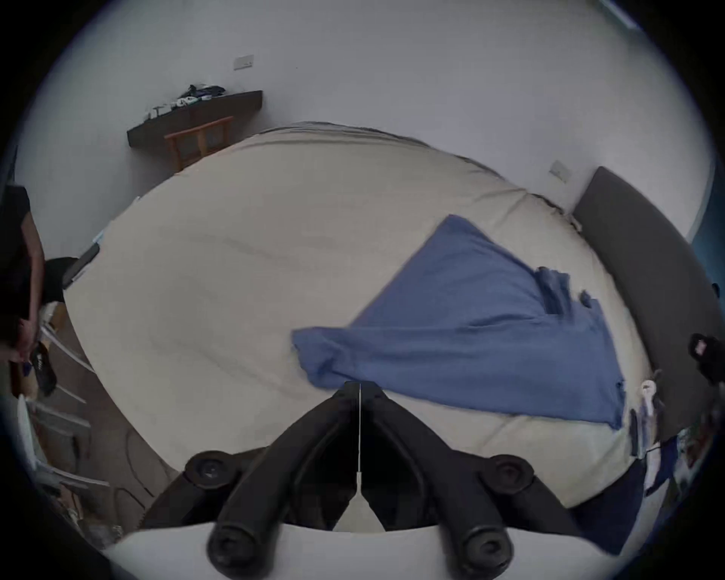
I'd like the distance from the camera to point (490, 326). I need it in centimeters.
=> 27.7 cm
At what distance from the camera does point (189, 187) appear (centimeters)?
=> 43.1 cm
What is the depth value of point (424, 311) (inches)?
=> 11.1 in
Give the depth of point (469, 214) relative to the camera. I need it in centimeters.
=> 50.9 cm
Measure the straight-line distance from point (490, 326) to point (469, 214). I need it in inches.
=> 14.2 in
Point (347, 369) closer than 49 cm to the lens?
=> Yes
